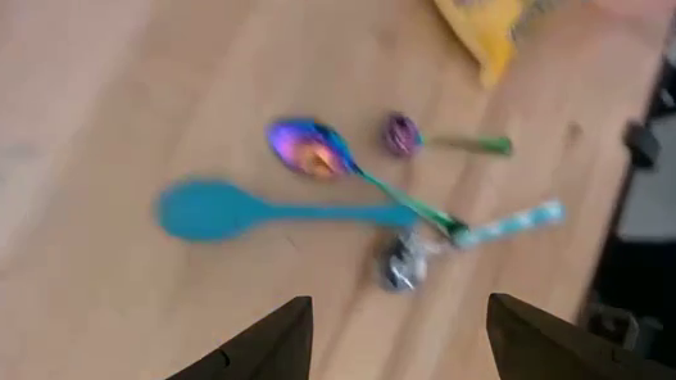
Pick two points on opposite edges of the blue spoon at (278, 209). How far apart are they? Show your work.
Actual size ≈ 16.5 cm
Edge pixels: (158, 209), (409, 209)
Size in pixels = 409 - 158 = 251 px
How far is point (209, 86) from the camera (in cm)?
24.9
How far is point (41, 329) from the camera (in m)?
0.216
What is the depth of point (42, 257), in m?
0.215
